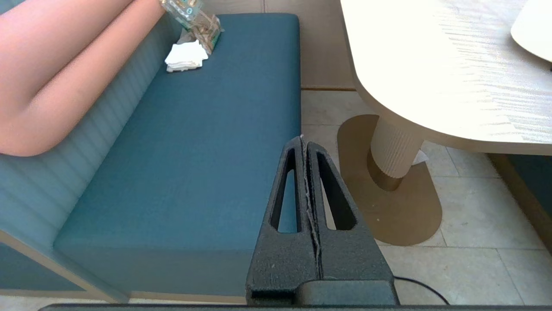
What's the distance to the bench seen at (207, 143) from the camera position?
~29.2 inches.

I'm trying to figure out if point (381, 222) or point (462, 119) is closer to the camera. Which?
Point (462, 119).

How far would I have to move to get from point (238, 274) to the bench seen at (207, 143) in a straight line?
~13.2 inches.

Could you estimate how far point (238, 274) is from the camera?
~25.3 inches.

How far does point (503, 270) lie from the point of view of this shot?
~39.6 inches.

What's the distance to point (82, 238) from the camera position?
~22.6 inches.

